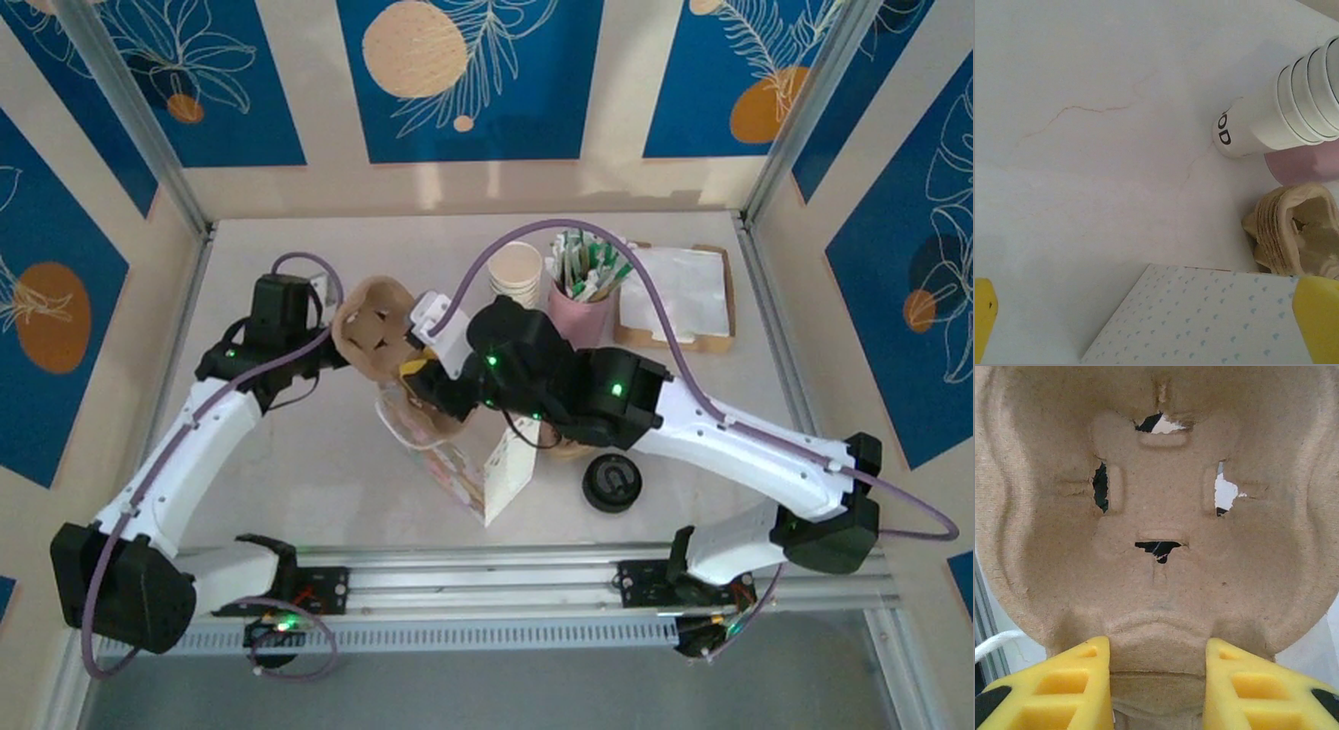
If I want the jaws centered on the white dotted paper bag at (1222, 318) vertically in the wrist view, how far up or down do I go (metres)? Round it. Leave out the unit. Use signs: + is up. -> -0.08
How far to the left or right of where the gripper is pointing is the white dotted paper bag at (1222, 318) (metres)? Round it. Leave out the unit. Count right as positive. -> 0.05
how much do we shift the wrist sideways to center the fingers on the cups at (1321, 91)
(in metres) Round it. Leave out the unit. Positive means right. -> 0.15
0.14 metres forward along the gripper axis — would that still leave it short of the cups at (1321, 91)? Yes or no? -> Yes.
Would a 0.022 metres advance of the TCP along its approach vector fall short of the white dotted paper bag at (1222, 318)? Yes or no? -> Yes.
